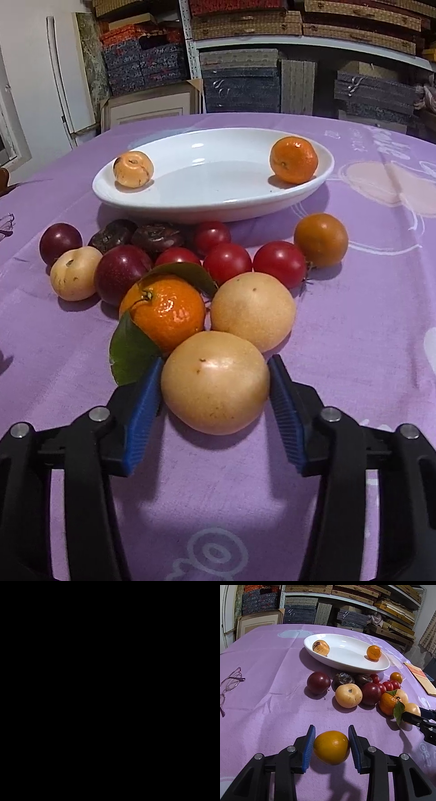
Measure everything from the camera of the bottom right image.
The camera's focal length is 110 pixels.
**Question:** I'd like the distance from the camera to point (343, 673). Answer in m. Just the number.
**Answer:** 0.225

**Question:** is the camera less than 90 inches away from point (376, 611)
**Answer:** Yes

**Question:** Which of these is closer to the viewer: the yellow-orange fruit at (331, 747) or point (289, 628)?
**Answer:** yellow-orange fruit at (331, 747)

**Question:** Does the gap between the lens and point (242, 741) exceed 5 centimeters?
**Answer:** Yes

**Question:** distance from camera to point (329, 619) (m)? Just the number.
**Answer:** 1.308

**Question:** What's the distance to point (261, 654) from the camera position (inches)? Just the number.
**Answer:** 11.1

